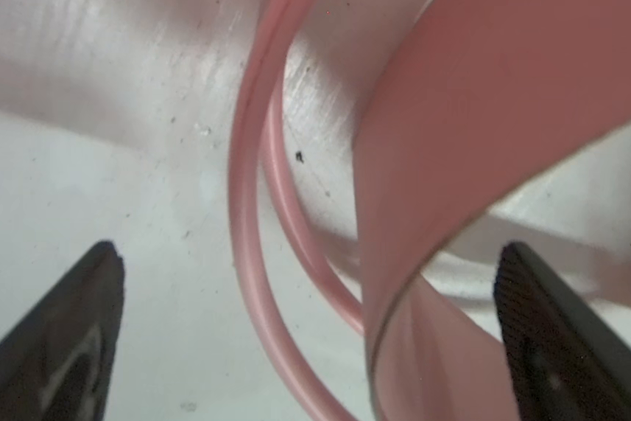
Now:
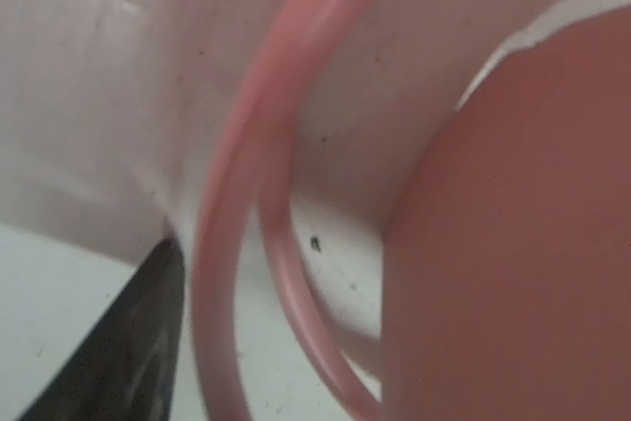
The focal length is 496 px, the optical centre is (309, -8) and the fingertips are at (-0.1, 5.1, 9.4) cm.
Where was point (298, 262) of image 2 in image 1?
[286, 172]
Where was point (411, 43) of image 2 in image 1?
out of view
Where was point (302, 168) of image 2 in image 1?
[293, 91]
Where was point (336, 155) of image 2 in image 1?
[317, 77]
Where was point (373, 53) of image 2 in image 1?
out of view
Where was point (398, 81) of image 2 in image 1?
[363, 19]
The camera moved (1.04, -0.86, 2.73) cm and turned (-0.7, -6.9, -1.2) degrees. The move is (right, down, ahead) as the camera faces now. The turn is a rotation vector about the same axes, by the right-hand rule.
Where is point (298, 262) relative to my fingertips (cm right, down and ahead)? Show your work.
Same point in image 1: (286, 172)
Lens distortion: small
Without the rotation = (286, 172) rotated by (0.7, 6.9, 1.2) degrees = (342, 165)
Parallax in y = 165 - 262 = -97 px
Pixels from centre = 165 - (-8) = 173 px
Depth = (focal length · move down - pixels from centre · move ahead) / parallax = (496 · (-0.86) - 173 · 2.73) / (-97) = (-426.56 - 472.29) / (-97) = -898.85 / (-97) = 9.3 cm
Right of the camera ≈ -0.2 cm
Down from the camera ≈ 4.7 cm
Offset = (right, down, depth) - fingertips = (-0.2, 4.7, 9.3) - (-0.1, 5.1, 9.4) = (-0.1, -0.4, -0.1) cm
Would closing now pinch that exact spot? yes
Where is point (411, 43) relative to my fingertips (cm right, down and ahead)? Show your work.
Same point in image 1: out of view, so can't triangulate
Depth ≈ 7.7 cm
Right of the camera = (x - centre x) · depth / focal length = (411 - 309) · 7.7 / 496 = 1.6 cm
Down from the camera = (y - centre y) · depth / focal length = (43 - (-8)) · 7.7 / 496 = 0.8 cm
Offset = (right, down, depth) - fingertips = (1.6, 0.8, 7.7) - (-0.1, 5.1, 9.4) = (1.7, -4.3, -1.7) cm
Would closing now pinch that exact spot? no
